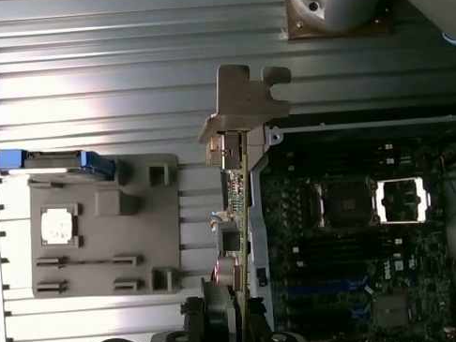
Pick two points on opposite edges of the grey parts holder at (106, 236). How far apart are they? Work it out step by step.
Real size ≈ 21.6 cm
Opposite edges: (31, 228), (178, 223)
Size in pixels = √((178 − 31)² + (228 − 223)²) = 147 px
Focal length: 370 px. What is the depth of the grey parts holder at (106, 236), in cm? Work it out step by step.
Depth = focal length × real size / size in pixels = 370 × 21.6 / 147 = 54.4 cm
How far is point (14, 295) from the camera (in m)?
0.550
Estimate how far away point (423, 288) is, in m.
0.534
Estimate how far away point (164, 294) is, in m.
0.532
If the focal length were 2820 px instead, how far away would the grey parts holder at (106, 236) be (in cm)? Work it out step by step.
Depth = focal length × real size / size in pixels = 2820 × 21.6 / 147 = 414.4 cm
